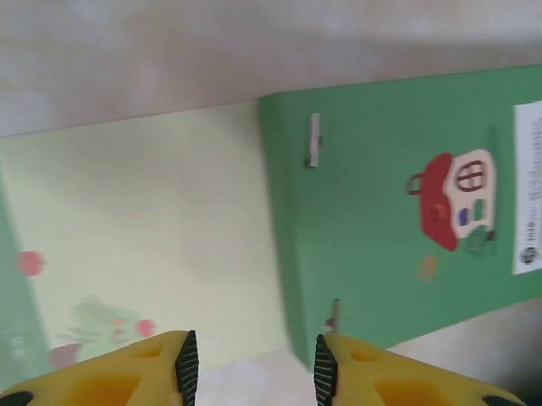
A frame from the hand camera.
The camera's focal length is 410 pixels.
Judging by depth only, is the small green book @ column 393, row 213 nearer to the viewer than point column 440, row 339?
Yes.
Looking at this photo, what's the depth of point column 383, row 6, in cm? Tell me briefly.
Along the camera's viewing axis, point column 383, row 6 is 14 centimetres out.
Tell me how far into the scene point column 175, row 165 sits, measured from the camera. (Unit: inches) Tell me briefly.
In this image, the depth of point column 175, row 165 is roughly 5 inches.
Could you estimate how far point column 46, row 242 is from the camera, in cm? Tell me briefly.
The z-distance from the camera to point column 46, row 242 is 12 centimetres.
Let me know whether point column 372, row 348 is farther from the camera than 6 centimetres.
Yes.
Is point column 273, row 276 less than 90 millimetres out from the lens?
No.
